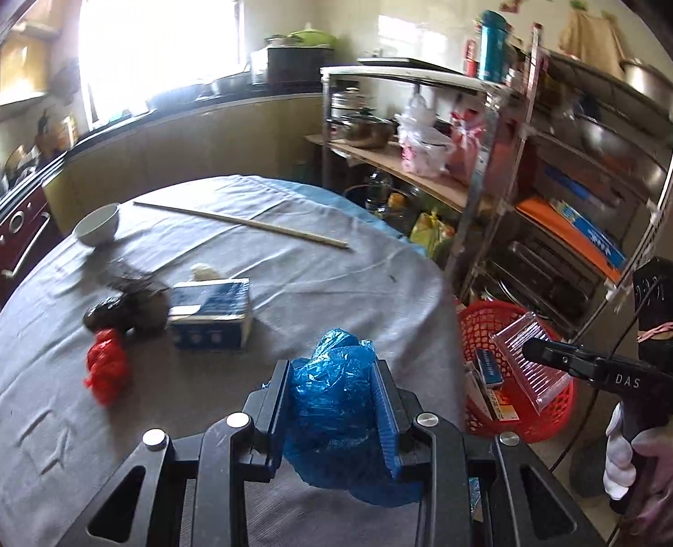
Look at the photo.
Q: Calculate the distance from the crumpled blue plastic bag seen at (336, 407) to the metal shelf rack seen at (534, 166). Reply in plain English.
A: I'd say 857 mm.
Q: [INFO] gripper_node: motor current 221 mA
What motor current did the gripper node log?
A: The gripper node logged a motor current of 221 mA.
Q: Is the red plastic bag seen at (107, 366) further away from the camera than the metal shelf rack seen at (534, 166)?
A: no
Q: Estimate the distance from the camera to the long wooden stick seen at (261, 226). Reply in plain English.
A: Looks like 446 mm.
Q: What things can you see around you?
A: I can see a cloth-covered table with a bowl, a long stick, a small box and some plastic bags, plus metal shelves with pots and bottles, a red basket and a bright window.
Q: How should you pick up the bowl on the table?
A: Grip the rim gently and keep it steady.
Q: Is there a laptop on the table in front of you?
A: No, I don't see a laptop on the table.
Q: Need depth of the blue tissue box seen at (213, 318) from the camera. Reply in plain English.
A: Looks like 250 mm.
